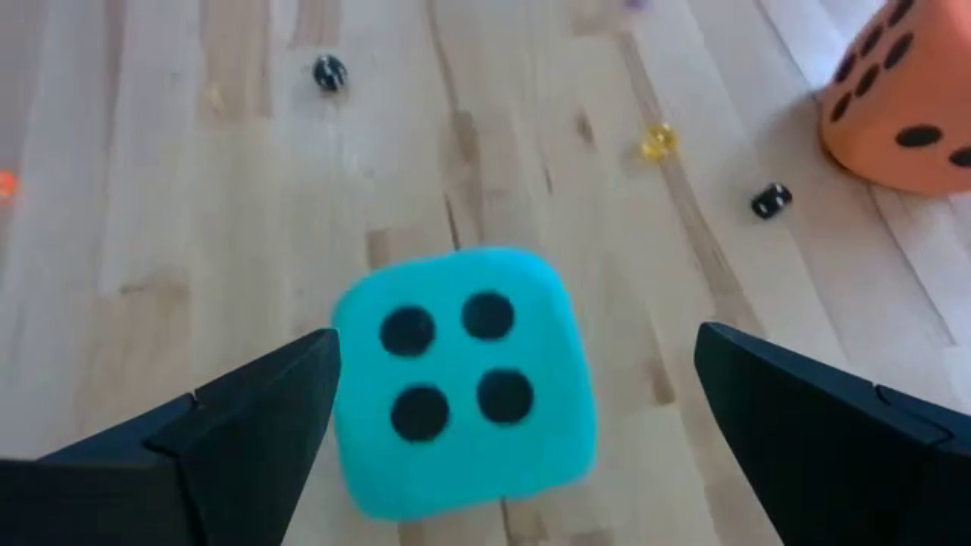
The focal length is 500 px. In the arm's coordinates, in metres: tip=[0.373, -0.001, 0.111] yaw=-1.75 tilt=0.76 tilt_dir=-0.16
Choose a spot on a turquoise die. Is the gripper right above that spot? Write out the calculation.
Turquoise die: at (466, 417)
Spot straight below the gripper: (521, 388)
Gap right in the image ≈ -0.016 m
Gap up in the image ≈ -0.008 m
Image right, in the arm's axes = (cos(yaw), sin(yaw)) = (cos(-1.75), sin(-1.75)) = (-0.178, -0.984)
Image up, in the arm's axes = (-sin(yaw), cos(yaw)) = (0.984, -0.178)
Move = gap right * image right + gap up * image up = -0.016 * (-0.178, -0.984) + (-0.008) * (0.984, -0.178) = (-0.005, 0.017) m
New position = tip + move = (0.373, -0.001) + (-0.005, 0.017) = (0.368, 0.016) m
Length of the move = sqrt((-0.005)^2 + 0.017^2) = 0.018 m
Lined up (within 0.02 m)? 0.018 < 0.02, so yes
